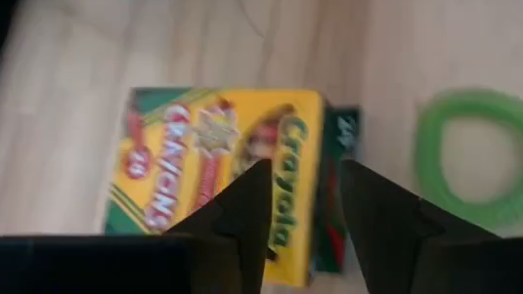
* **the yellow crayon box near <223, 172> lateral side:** Left
